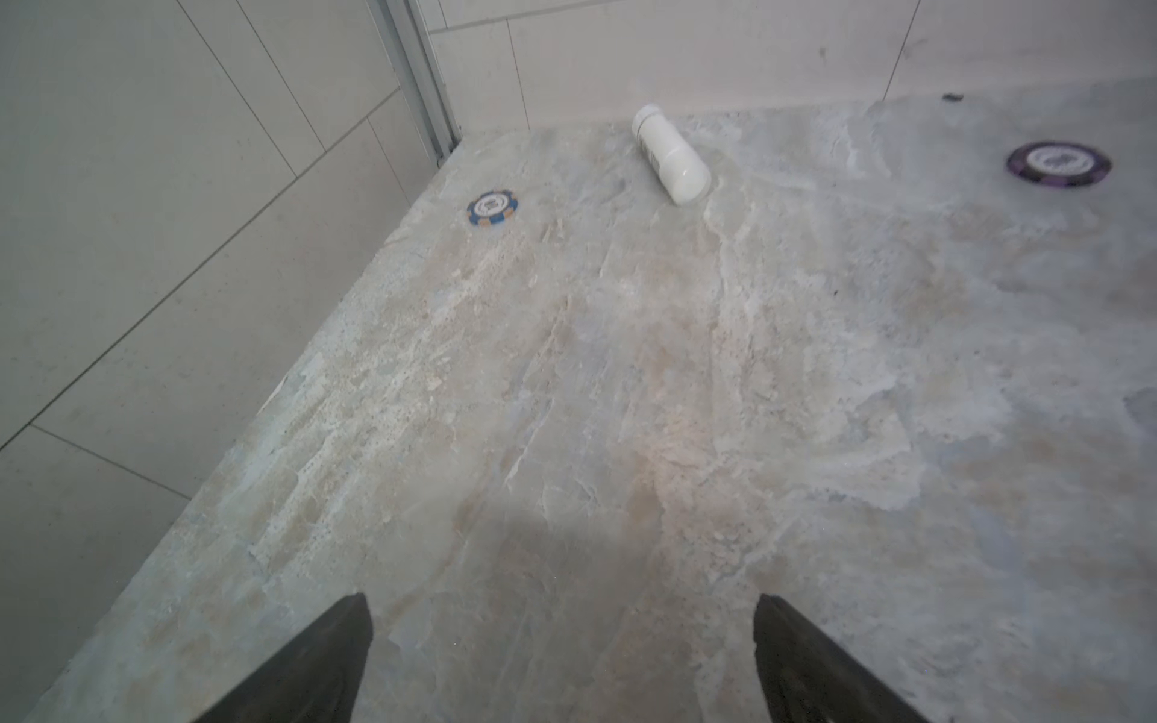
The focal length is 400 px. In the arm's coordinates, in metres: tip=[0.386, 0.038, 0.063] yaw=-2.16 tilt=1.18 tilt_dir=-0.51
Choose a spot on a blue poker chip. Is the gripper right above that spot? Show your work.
Blue poker chip: at (493, 208)
Where the gripper would land: (587, 651)
Error right in the picture ≈ -0.059 m
Error up in the picture ≈ 0.271 m
Picture right, in the arm's axes = (cos(yaw), sin(yaw)) = (cos(-2.16), sin(-2.16)) = (-0.556, -0.831)
Picture up, in the arm's axes = (-sin(yaw), cos(yaw)) = (0.831, -0.556)
Move = error right × picture right + error up × picture up = -0.059 × (-0.556, -0.831) + 0.271 × (0.831, -0.556) = (0.258, -0.102) m
New position = tip + move = (0.386, 0.038) + (0.258, -0.102) = (0.644, -0.064) m
Distance to move = √(0.258² + (-0.102)²) = 0.277 m
Lined up (within 0.02 m)? 0.277 ≥ 0.02, so no
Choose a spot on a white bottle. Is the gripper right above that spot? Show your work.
White bottle: at (670, 154)
Where the gripper would land: (587, 651)
Error right in the picture ≈ 0.071 m
Error up in the picture ≈ 0.247 m
Picture right, in the arm's axes = (cos(yaw), sin(yaw)) = (cos(-2.16), sin(-2.16)) = (-0.556, -0.831)
Picture up, in the arm's axes = (-sin(yaw), cos(yaw)) = (0.831, -0.556)
Move = error right × picture right + error up × picture up = 0.071 × (-0.556, -0.831) + 0.247 × (0.831, -0.556) = (0.166, -0.196) m
New position = tip + move = (0.386, 0.038) + (0.166, -0.196) = (0.552, -0.158) m
Distance to move = √(0.166² + (-0.196)²) = 0.257 m
Lined up (within 0.02 m)? 0.257 ≥ 0.02, so no
